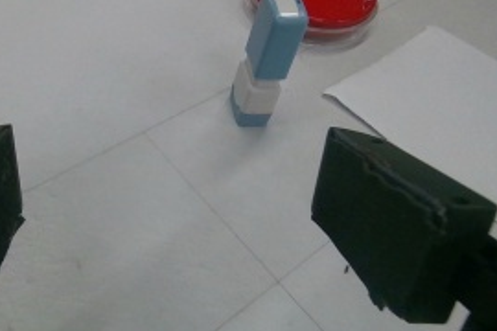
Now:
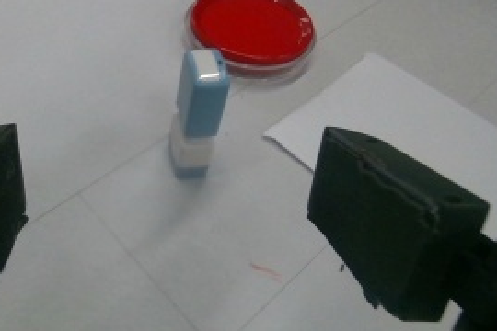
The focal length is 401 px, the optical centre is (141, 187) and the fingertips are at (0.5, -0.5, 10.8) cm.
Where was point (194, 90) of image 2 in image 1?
[273, 27]
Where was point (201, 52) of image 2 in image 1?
out of view
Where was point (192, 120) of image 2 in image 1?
[264, 61]
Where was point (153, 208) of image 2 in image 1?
[216, 150]
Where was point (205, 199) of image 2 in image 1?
[266, 145]
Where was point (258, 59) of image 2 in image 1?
[320, 22]
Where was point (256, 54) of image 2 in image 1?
[318, 17]
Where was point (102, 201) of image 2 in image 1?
[166, 140]
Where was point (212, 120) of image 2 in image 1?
[284, 62]
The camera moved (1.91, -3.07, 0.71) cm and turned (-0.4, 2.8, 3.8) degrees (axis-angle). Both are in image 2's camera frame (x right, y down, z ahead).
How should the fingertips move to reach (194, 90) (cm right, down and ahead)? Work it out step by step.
Same point in image 1: (273, 27)
Lens distortion: small
Corrected for the turn = (273, 27) rotated by (0.4, -2.8, -3.8) degrees = (241, 18)
Disparity in y = 18 - 90 = -72 px
Pixels from centre = 18 - 187 = -169 px
Depth = (focal length × move down - pixels from centre × move ahead) / disparity = (401 × (-3.07) - (-169) × 0.71) / (-72) = (-1231.07 - (-119.99)) / (-72) = -1111.08 / (-72) = 15.4 cm
Right of the camera = (x - centre x) × depth / focal length = (194 - 141) × 15.4 / 401 = 2.0 cm
Down from the camera = (y - centre y) × depth / focal length = (90 - 187) × 15.4 / 401 = -3.7 cm
From the fingertips = (right, down, depth) - fingertips = (2.0, -3.7, 15.4) - (0.5, -0.5, 10.8) = (1.5, -3.2, 4.6) cm
Is that point where the fingertips would close? no
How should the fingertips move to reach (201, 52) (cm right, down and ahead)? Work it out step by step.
Same point in image 1: out of view, so can't triangulate
Depth by eye ≈ 15.6 cm
Right of the camera = (x - centre x) × depth / focal length = (201 - 141) × 15.6 / 401 = 2.3 cm
Down from the camera = (y - centre y) × depth / focal length = (52 - 187) × 15.6 / 401 = -5.3 cm
From the fingertips = (right, down, depth) - fingertips = (2.3, -5.3, 15.6) - (0.5, -0.5, 10.8) = (1.8, -4.8, 4.8) cm
Is that point where the fingertips would close? no
